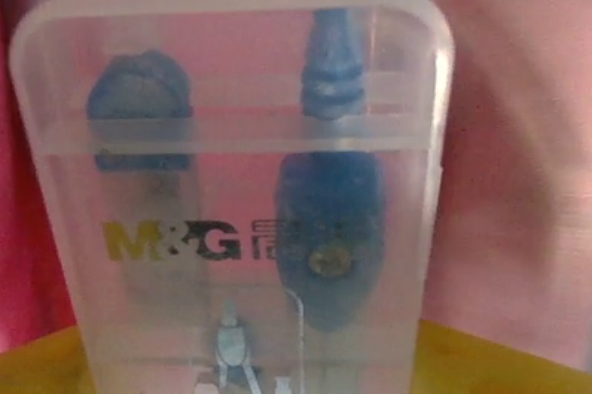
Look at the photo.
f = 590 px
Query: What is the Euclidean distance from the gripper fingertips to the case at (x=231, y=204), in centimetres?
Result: 3.5 centimetres.
